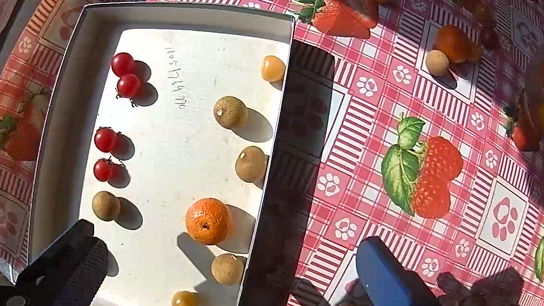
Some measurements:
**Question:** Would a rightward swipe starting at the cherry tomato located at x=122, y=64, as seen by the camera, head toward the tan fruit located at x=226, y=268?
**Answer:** Yes

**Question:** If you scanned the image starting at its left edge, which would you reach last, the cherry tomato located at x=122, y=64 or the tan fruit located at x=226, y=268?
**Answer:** The tan fruit

